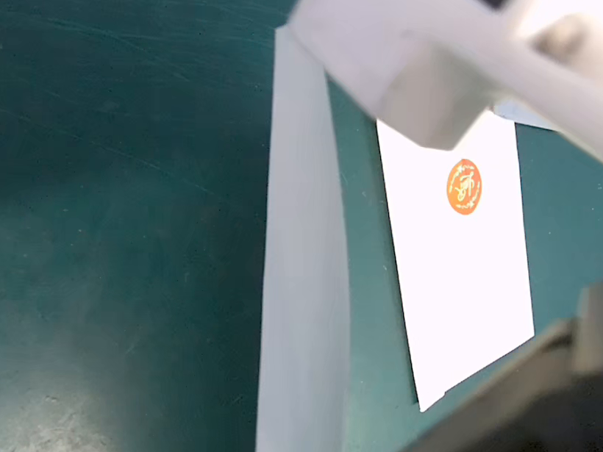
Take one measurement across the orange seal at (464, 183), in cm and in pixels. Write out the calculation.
Physical span ≈ 3.0 cm
Edge pixels: (464, 159), (464, 214)
Apparent span = 214 - 159 = 55 px
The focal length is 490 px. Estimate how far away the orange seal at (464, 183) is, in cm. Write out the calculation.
Depth = focal length × physical span / apparent span = 490 × 3.0 / 55 = 26.7 cm
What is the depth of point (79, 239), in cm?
17.8
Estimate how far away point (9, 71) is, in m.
0.162
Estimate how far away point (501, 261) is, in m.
0.307
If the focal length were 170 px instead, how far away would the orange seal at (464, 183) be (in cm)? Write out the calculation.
Depth = focal length × physical span / apparent span = 170 × 3.0 / 55 = 9.3 cm
